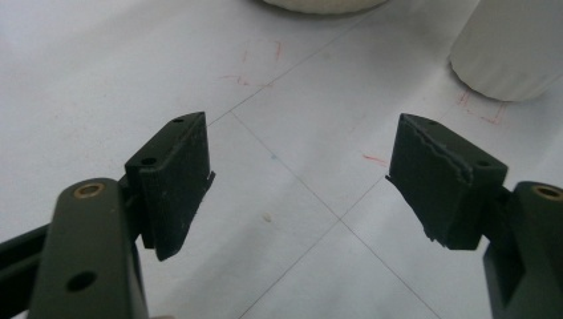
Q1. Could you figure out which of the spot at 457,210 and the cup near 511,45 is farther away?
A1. I think the cup near 511,45.

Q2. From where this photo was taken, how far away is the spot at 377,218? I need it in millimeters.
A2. It's roughly 149 millimeters from the lens.

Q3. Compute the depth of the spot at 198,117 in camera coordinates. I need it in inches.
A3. The camera is 4.1 inches from the spot at 198,117.

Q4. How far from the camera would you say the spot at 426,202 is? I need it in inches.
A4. About 3.6 inches.

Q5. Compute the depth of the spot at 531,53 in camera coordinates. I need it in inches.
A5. It's roughly 5.9 inches from the lens.

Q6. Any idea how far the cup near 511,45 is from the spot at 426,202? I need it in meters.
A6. I get 0.123 meters.

